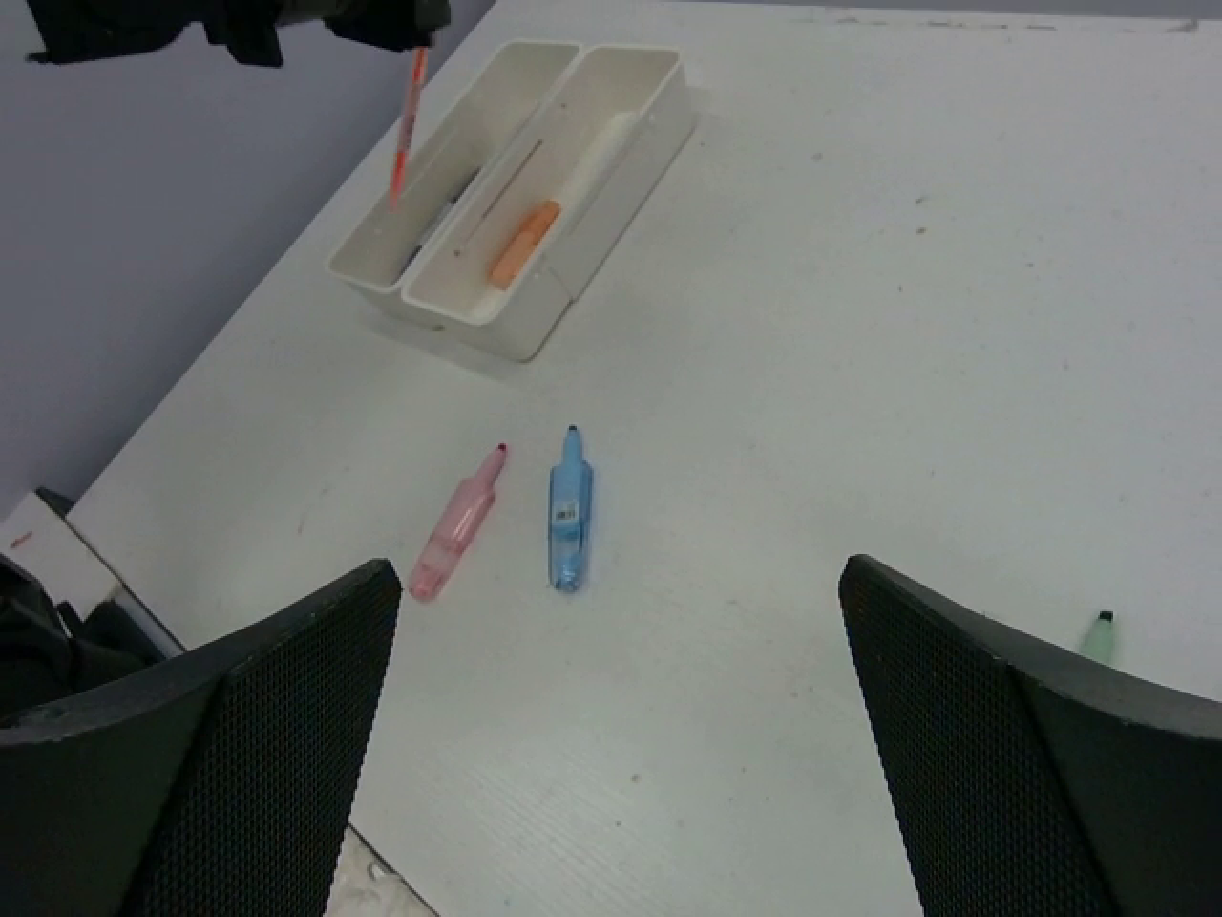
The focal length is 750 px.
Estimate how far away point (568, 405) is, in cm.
51.6
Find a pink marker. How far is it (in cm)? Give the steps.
Location: (451, 535)
Endpoints: (417, 597), (503, 446)
Span in pixels = sqrt((503 - 417)**2 + (597 - 446)**2) = 174 px
Real span ~ 11.4 cm
Distance = focal length * real span / span in pixels = 750 * 11.4 / 174 = 49.1 cm
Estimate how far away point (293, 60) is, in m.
0.72
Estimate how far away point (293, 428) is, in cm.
60.8
